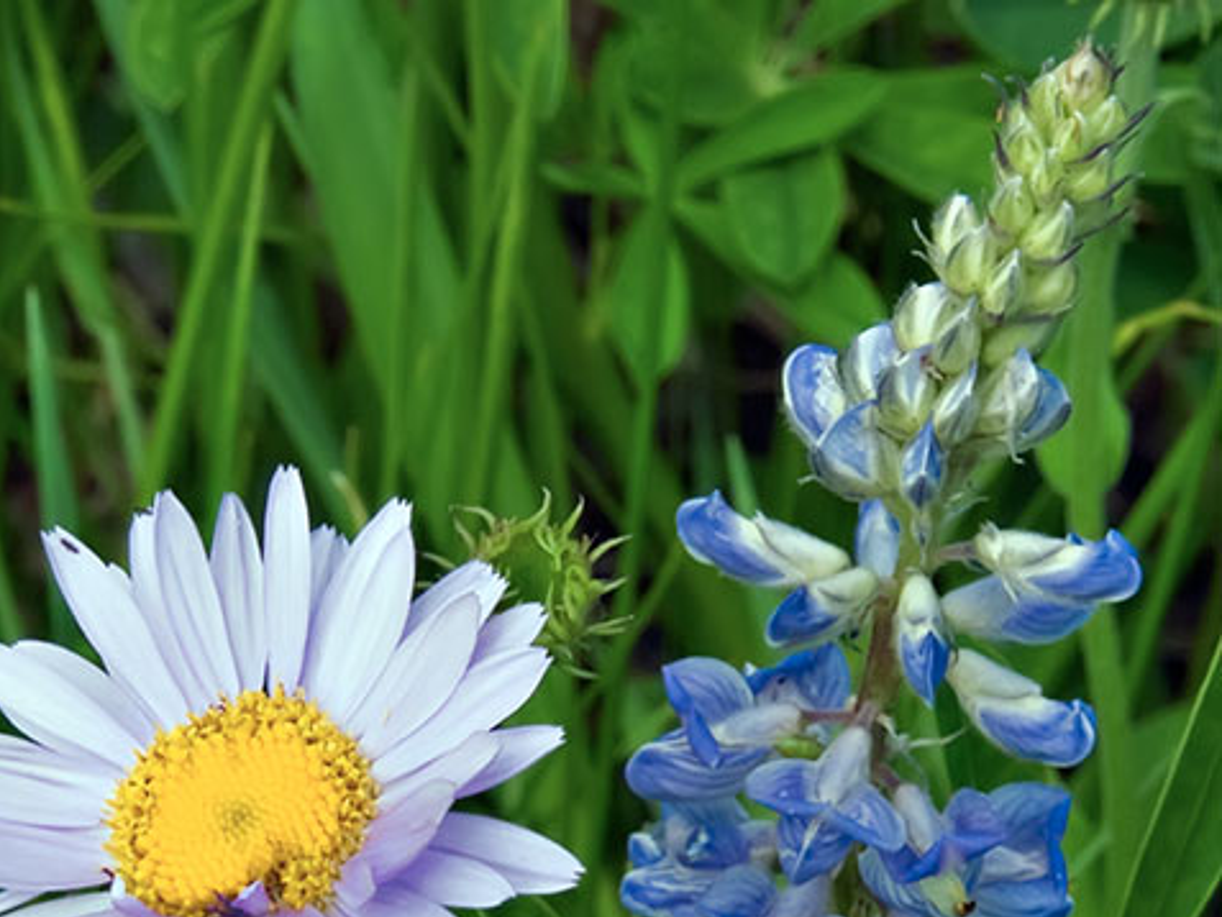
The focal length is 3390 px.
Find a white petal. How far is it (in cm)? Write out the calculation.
Position in the image: (288, 577)
Edges: (285, 690), (288, 467)
Size in pixels = √((288 − 285)² + (690 − 467)²) = 223 px
Physical size ≈ 1.6 cm
Distance = focal length × physical size ÷ size in pixels = 3390 × 1.6 ÷ 223 = 24.3 cm
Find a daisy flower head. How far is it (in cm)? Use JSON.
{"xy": [236, 772], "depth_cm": 24.0}
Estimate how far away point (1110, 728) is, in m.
0.311
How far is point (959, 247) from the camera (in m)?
0.224
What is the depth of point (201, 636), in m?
0.251
